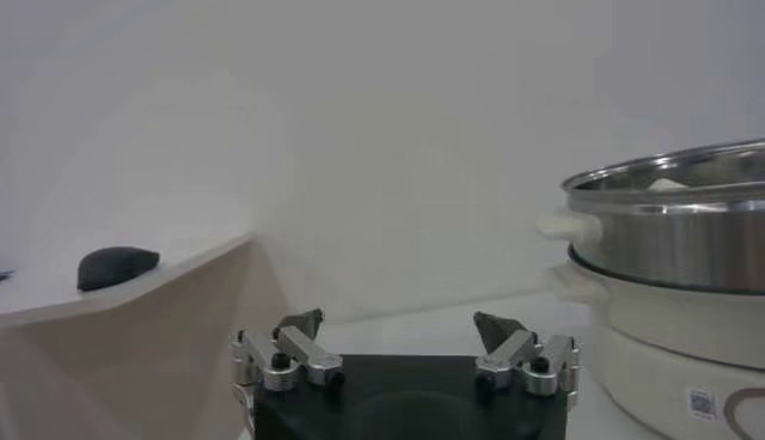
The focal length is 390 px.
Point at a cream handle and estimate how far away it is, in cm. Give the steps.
Pixel: (575, 286)
Edge pixels: (566, 300), (585, 272)
Apparent size = sqrt((585 - 566)^2 + (300 - 272)^2) = 34 px
Real size ≈ 3.3 cm
Depth = focal length * real size / apparent size = 390 * 3.3 / 34 = 37.9 cm
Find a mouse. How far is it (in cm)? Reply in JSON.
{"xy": [115, 264], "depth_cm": 46.9}
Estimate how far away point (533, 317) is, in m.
0.603
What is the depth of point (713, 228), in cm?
26.5
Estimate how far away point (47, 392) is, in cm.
87.9
